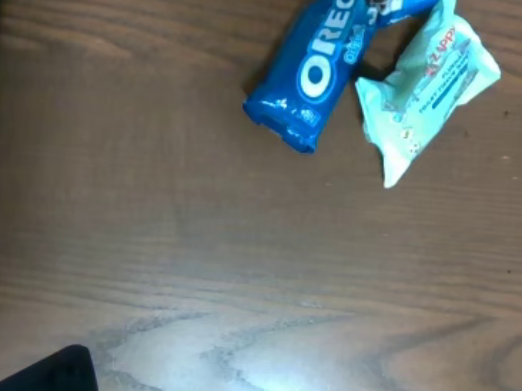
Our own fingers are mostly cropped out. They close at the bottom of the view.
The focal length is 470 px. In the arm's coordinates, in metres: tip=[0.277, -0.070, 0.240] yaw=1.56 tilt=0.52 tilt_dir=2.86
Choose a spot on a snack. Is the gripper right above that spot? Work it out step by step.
Snack: at (447, 67)
Spot straight below the gripper: (260, 267)
Offset right in the image ≈ 0.124 m
Offset up in the image ≈ 0.141 m
Image right, in the arm's axes = (cos(yaw), sin(yaw)) = (cos(1.56), sin(1.56)) = (0.011, 1.000)
Image up, in the arm's axes = (-sin(yaw), cos(yaw)) = (-1.000, 0.011)
Move = offset right * image right + offset up * image up = 0.124 * (0.011, 1.000) + 0.141 * (-1.000, 0.011) = (-0.140, 0.126) m
Goal = tip + move = (0.277, -0.070) + (-0.140, 0.126) = (0.137, 0.056) m
Length of the move = sqrt((-0.140)^2 + 0.126^2) = 0.188 m
Lined up (within 0.02 m)? 0.188 >= 0.02, so no
